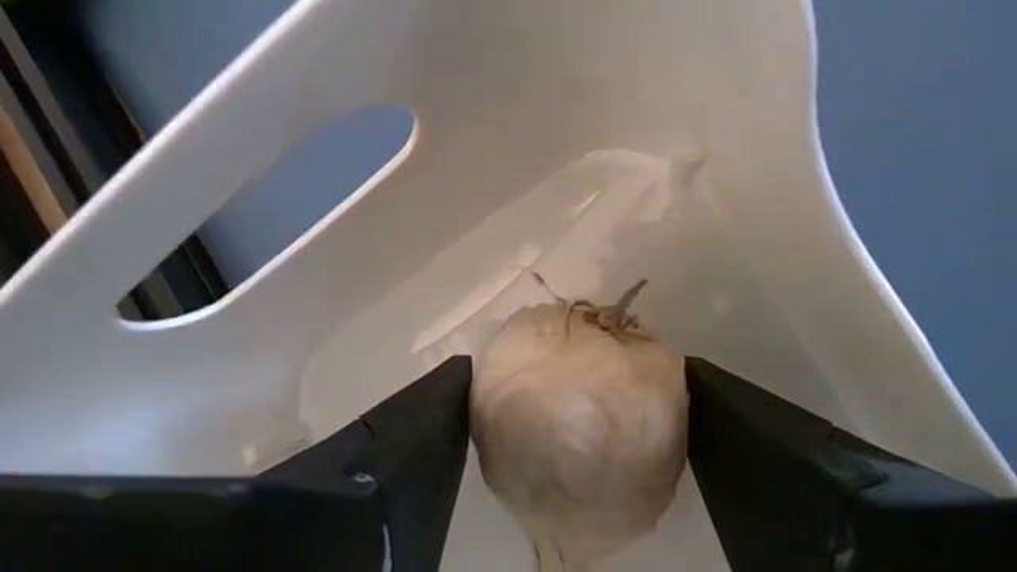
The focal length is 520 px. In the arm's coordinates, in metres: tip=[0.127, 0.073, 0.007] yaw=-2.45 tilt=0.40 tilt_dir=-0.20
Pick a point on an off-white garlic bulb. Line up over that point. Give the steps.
Off-white garlic bulb: at (580, 417)
Where the gripper would land: (560, 381)
Error right in the image ≈ 0.007 m
Error up in the image ≈ -0.002 m
Image right, in the arm's axes = (cos(yaw), sin(yaw)) = (cos(-2.45), sin(-2.45)) = (-0.770, -0.638)
Image up, in the arm's axes = (-sin(yaw), cos(yaw)) = (0.638, -0.770)
Move = error right × image right + error up × image up = 0.007 × (-0.770, -0.638) + (-0.002) × (0.638, -0.770) = (-0.007, -0.003) m
Target = tip + move = (0.127, 0.073) + (-0.007, -0.003) = (0.120, 0.070) m
Distance to move = √((-0.007)² + (-0.003)²) = 0.008 m
Lined up already (within 0.02 m)? 0.008 < 0.02, so yes
